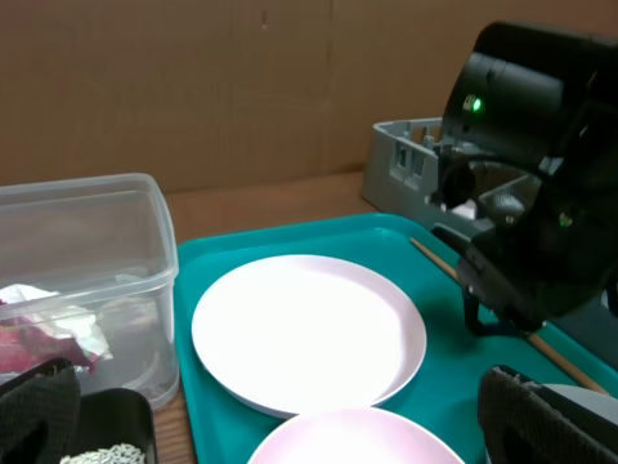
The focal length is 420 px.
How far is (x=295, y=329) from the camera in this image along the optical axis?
35.5 cm

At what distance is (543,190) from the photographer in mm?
259

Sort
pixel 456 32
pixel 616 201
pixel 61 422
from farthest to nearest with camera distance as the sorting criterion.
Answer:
1. pixel 456 32
2. pixel 616 201
3. pixel 61 422

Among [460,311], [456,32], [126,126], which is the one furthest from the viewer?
[456,32]

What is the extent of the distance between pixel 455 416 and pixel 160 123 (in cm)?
47.8

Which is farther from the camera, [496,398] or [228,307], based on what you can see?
[228,307]

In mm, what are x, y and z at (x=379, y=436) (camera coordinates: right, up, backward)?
(39, -114, -235)

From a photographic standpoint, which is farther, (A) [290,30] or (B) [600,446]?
(A) [290,30]

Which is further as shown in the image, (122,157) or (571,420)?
(122,157)

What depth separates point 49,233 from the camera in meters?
0.366

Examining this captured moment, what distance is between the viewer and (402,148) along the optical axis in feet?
1.758

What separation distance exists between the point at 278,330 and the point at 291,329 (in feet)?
0.037

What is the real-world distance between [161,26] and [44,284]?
1.081 feet

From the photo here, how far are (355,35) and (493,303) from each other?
45.2 centimetres

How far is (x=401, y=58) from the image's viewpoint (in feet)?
2.127

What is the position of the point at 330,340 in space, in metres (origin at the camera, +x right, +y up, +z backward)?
(0.017, -0.090, -0.348)

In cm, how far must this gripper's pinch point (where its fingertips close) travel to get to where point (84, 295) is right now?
17.2

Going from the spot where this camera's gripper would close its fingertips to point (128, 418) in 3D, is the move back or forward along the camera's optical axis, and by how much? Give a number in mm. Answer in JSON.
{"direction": "forward", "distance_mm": 151}

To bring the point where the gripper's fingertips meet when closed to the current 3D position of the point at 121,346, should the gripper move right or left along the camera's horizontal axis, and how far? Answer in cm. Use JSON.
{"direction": "left", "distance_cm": 10.9}

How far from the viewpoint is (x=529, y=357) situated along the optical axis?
1.147 ft

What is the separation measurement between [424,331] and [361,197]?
0.997ft

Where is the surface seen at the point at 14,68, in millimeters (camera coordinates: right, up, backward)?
(-338, 188, -455)

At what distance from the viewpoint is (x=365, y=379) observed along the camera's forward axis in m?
0.313

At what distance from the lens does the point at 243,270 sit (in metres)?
0.395

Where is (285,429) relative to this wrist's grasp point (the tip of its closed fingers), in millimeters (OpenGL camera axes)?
(-5, -72, -127)

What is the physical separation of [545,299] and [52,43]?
54.6 cm

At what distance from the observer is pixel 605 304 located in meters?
0.336
